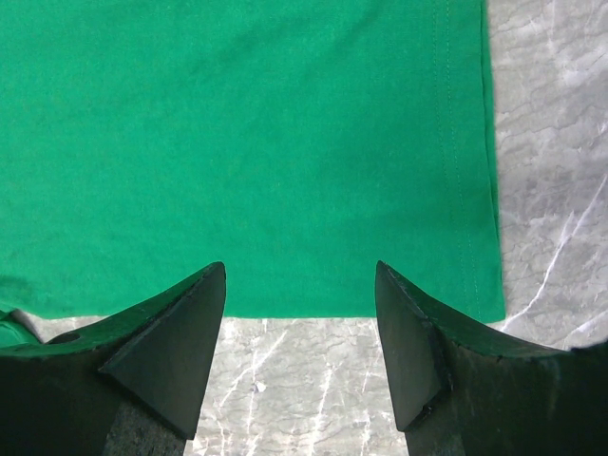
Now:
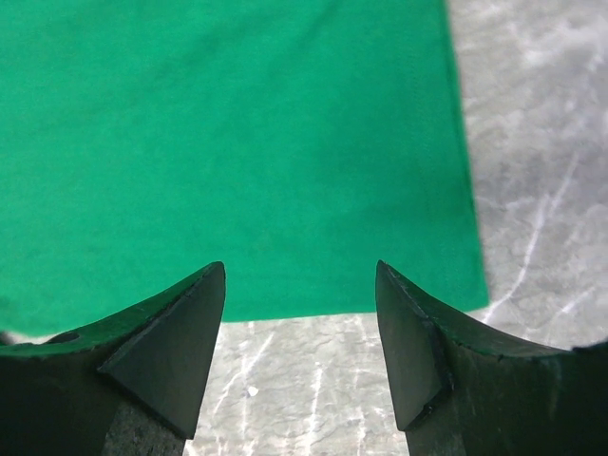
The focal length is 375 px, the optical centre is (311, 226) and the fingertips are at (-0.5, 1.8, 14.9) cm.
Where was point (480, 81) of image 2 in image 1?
[513, 96]
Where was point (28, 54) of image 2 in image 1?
[65, 41]
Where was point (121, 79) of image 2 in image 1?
[155, 71]
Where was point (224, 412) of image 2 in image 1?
[231, 406]
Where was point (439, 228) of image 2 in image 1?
[461, 239]
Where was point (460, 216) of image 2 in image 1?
[483, 228]
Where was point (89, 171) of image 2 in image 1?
[115, 160]
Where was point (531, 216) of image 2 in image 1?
[554, 233]
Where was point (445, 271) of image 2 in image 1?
[464, 282]
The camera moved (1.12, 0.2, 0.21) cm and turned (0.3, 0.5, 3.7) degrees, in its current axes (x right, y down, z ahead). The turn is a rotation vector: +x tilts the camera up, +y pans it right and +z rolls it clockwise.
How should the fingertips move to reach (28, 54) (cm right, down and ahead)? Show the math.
In image 1: (65, 41)
Lens distortion: small
Corrected for the turn = (65, 41) rotated by (-0.3, -0.5, -3.7) degrees = (49, 59)
Parallax in x = 49 - 28 = 21 px
Pixels from centre = 49 - 311 = -262 px
Depth = (focal length * move right - pixels from centre * move ahead) / parallax = (375 * 1.12 - (-262) * 0.21) / 21 = (420 - (-55.02)) / 21 = 475.02 / 21 = 22.6 cm
Right of the camera ~ -17.3 cm
Down from the camera ~ -10.5 cm
Offset = (right, down, depth) - fingertips = (-17.3, -10.5, 22.6) - (-0.5, 1.8, 14.9) = (-16.8, -12.3, 7.7) cm
Is that point where the fingertips would close? no
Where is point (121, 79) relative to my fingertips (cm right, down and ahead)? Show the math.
In image 1: (155, 71)
Lens distortion: small
Corrected for the turn = (155, 71) rotated by (-0.3, -0.5, -3.7) degrees = (142, 83)
Parallax in x = 142 - 121 = 21 px
Pixels from centre = 142 - 311 = -169 px
Depth = (focal length * move right - pixels from centre * move ahead) / parallax = (375 * 1.12 - (-169) * 0.21) / 21 = (420 - (-35.49)) / 21 = 455.49 / 21 = 21.7 cm
Right of the camera ~ -11.2 cm
Down from the camera ~ -8.6 cm
Offset = (right, down, depth) - fingertips = (-11.2, -8.6, 21.7) - (-0.5, 1.8, 14.9) = (-10.7, -10.4, 6.8) cm
Is that point where the fingertips would close? no
